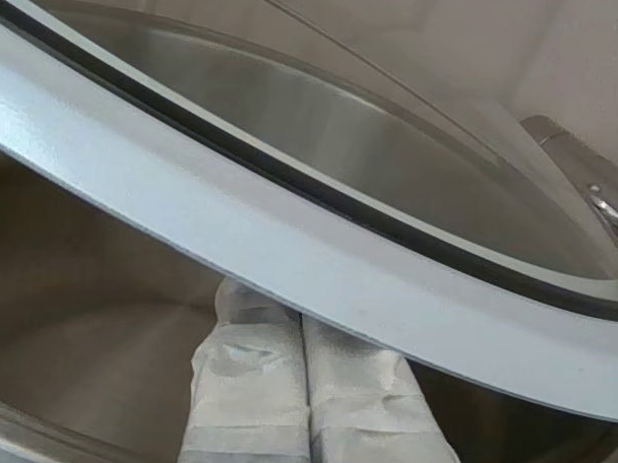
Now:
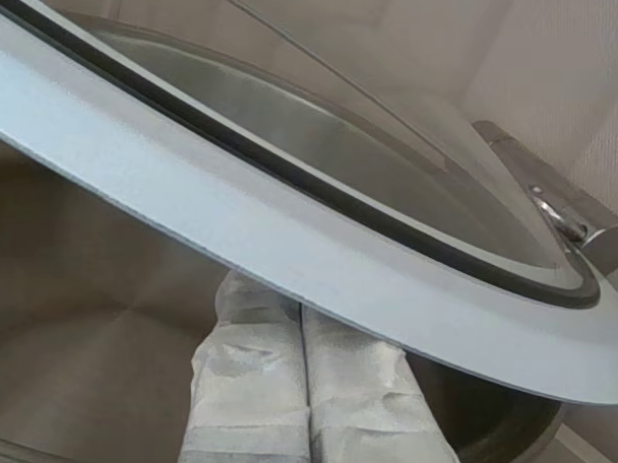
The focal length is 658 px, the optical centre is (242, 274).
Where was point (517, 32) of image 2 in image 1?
[573, 28]
